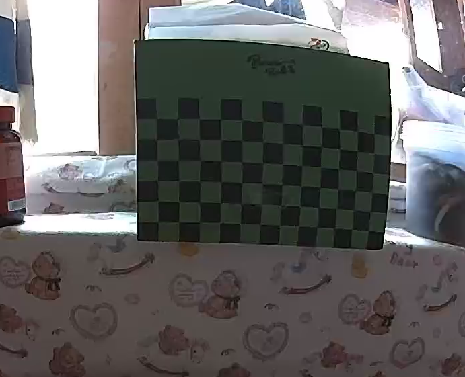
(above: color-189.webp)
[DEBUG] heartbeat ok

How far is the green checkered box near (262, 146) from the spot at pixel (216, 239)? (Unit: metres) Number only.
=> 0.067
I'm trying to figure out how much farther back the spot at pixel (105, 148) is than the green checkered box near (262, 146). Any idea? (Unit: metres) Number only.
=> 0.167
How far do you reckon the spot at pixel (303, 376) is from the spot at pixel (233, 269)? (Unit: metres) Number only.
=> 0.109
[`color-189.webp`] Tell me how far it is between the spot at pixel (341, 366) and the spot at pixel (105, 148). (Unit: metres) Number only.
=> 0.317
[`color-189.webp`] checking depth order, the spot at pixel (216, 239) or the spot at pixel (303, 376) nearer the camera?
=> spot at pixel (216, 239)
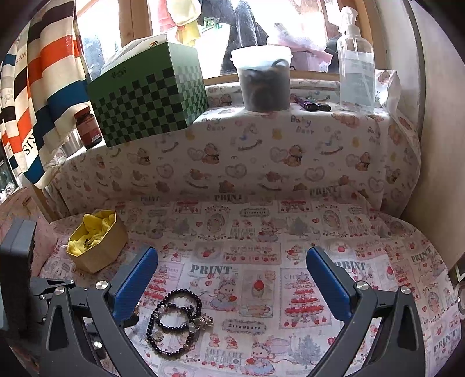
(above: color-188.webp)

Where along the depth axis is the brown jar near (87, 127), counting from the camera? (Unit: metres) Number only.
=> 0.295
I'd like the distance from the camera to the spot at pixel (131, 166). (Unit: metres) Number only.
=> 0.315
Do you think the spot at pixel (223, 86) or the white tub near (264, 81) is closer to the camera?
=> white tub near (264, 81)
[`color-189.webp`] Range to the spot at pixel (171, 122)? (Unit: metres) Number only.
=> 0.254
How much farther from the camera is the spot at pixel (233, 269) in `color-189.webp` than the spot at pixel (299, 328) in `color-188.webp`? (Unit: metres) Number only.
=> 0.160
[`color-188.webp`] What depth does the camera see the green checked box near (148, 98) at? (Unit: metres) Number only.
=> 0.204
